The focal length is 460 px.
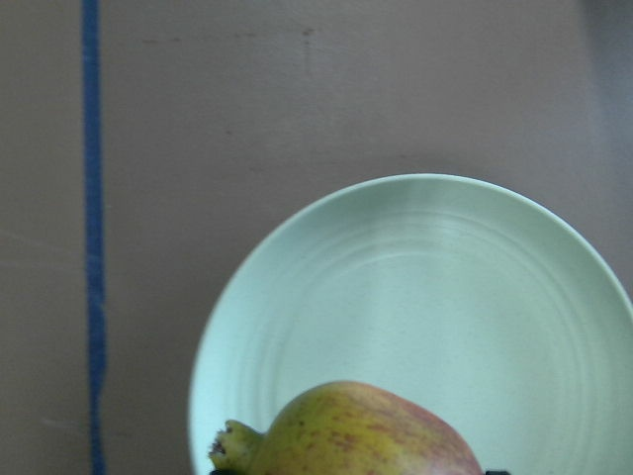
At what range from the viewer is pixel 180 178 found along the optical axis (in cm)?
25.9

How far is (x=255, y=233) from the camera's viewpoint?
0.258 m

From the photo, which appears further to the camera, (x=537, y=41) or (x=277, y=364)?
(x=537, y=41)

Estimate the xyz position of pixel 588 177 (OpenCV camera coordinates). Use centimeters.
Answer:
(15.9, -3.4, 26.8)

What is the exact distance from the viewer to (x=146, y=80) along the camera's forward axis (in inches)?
10.37

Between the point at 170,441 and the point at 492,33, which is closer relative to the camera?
the point at 170,441

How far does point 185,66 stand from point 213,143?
0.049m

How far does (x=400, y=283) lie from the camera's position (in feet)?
0.828

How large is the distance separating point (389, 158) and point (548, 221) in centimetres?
9.1

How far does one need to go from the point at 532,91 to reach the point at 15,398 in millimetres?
339

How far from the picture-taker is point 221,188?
0.850 feet

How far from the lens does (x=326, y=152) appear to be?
0.864ft

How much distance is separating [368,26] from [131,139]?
0.153 m

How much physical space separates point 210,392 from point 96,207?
0.121 meters

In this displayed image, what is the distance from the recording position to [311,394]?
0.144m

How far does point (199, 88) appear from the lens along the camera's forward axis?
0.866 ft

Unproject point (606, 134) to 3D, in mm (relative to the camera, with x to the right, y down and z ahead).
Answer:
(172, -61, 271)

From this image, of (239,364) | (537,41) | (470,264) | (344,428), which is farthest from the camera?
(537,41)

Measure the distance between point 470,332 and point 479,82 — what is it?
0.146 m

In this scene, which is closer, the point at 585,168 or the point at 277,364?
the point at 277,364

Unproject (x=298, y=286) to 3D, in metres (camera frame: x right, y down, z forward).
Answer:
(-0.010, 0.027, 0.242)

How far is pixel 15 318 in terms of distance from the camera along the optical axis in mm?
249

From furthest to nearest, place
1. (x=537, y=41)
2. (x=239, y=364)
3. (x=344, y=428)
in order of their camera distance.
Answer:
(x=537, y=41) > (x=239, y=364) > (x=344, y=428)
